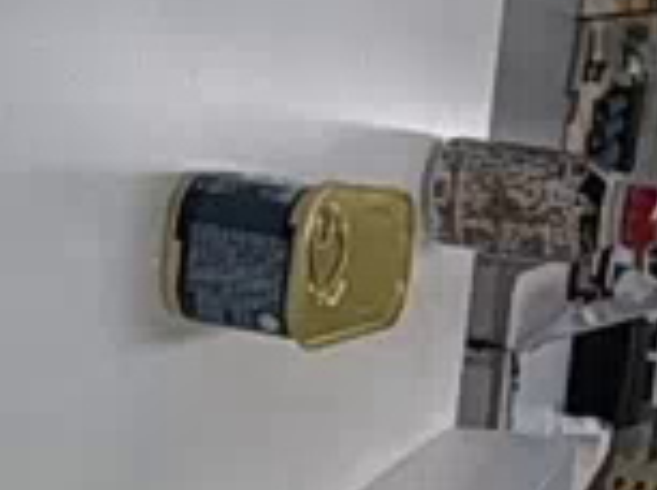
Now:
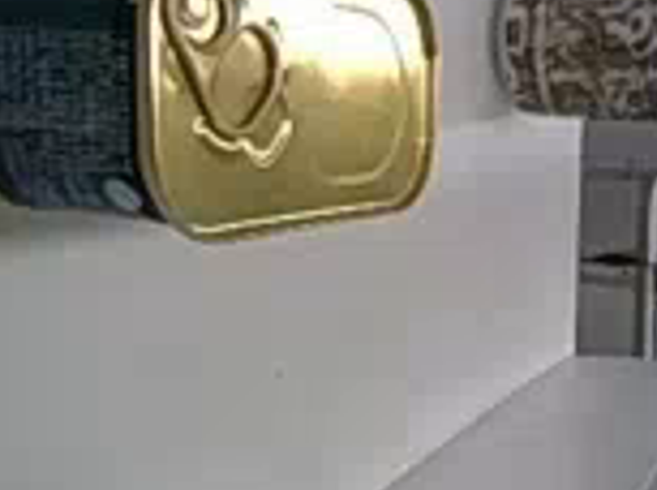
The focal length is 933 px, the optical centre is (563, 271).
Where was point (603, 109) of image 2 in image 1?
[500, 248]
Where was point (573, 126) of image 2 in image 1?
[469, 254]
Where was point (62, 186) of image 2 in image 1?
[229, 314]
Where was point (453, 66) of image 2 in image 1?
hidden
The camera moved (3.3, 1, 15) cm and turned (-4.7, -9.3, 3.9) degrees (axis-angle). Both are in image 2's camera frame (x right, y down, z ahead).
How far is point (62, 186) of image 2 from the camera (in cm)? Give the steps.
Same point in image 1: (229, 314)
Lens distortion: small
Without the rotation = (229, 314) rotated by (4.7, 9.3, -3.9) degrees = (393, 254)
Disparity in x = 393 - 62 = 331 px
Pixels from centre = 393 - 563 = -170 px
Depth = (focal length × move right - pixels from centre × move ahead) / disparity = (933 × 3.3 - (-170) × 15) / 331 = (3078.9 - (-2550)) / 331 = 5628.9 / 331 = 17.0 cm
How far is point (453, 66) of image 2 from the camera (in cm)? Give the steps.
Same point in image 1: hidden, so can't triangulate
Estimated depth ≈ 36.0 cm
